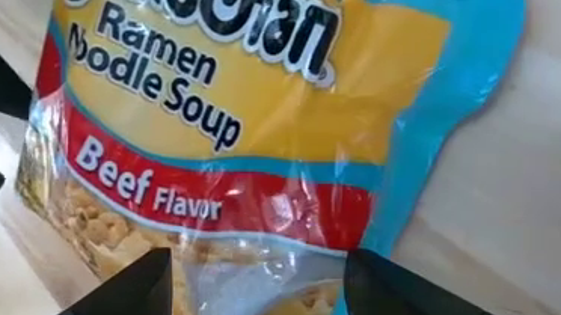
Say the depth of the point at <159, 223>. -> About 0.123m
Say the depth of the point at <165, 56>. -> About 0.123m
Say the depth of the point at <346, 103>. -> About 0.111m
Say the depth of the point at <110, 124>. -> About 0.129m
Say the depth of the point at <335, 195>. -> About 0.111m
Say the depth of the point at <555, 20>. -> About 0.107m
